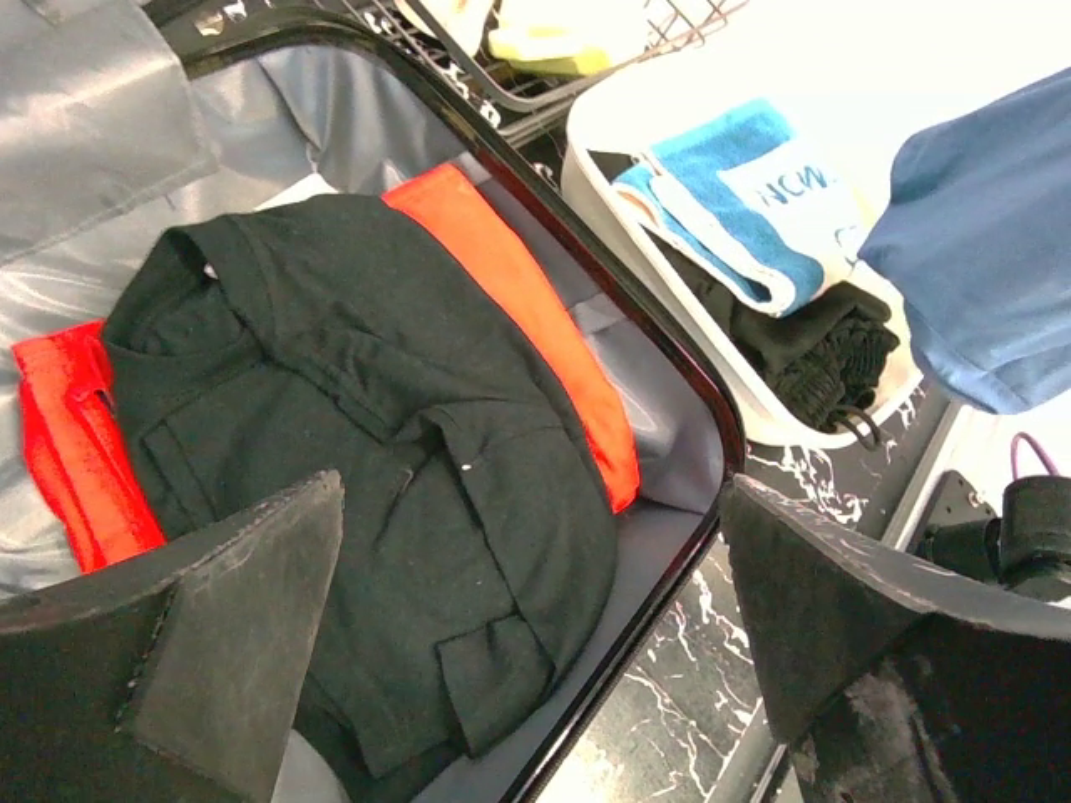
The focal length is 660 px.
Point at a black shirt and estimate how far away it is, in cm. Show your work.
Pixel: (352, 452)
Edges: (201, 224), (535, 709)
Size in pixels = √((535 - 201)² + (709 - 224)²) = 589 px
Actual size ≈ 29.6 cm
Depth = focal length · actual size / size in pixels = 660 · 29.6 / 589 = 33.2 cm
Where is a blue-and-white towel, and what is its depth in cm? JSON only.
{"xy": [737, 201], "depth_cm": 53.8}
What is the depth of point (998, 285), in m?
0.344
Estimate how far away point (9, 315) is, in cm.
35.5
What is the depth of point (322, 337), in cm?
34.8
